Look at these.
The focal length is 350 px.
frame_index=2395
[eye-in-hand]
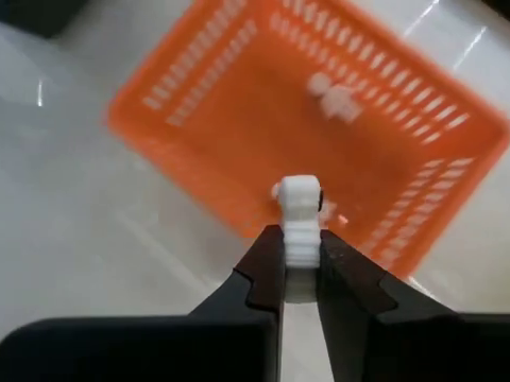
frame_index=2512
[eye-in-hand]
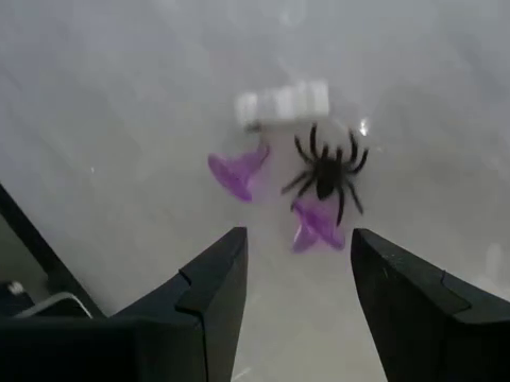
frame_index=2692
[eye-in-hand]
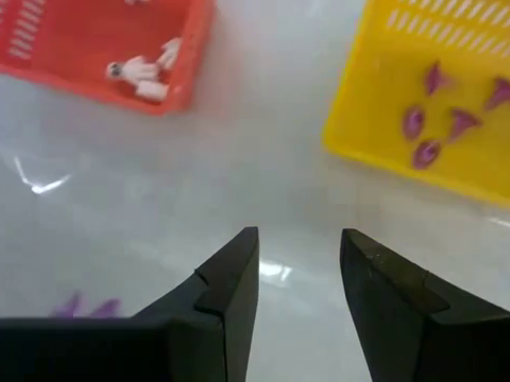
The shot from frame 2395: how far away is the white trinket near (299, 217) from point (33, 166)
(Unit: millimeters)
194 millimeters.
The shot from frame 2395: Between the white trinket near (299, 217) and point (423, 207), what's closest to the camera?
The white trinket near (299, 217).
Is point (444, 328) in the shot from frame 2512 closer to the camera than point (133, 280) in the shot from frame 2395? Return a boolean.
True
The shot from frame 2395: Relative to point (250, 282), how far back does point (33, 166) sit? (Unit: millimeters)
157 millimeters.
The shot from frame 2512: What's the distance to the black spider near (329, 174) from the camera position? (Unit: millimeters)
121 millimeters.
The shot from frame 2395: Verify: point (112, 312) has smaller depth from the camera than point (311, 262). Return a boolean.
False
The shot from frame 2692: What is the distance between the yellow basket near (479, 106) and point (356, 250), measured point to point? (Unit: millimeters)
199 millimeters.
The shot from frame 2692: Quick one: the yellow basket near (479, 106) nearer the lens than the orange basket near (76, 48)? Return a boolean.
True
